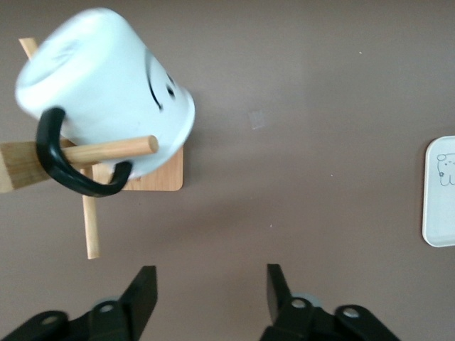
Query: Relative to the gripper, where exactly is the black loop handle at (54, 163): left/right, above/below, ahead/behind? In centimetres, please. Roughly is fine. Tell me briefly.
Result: 8cm left, 7cm up and 1cm back to get there.
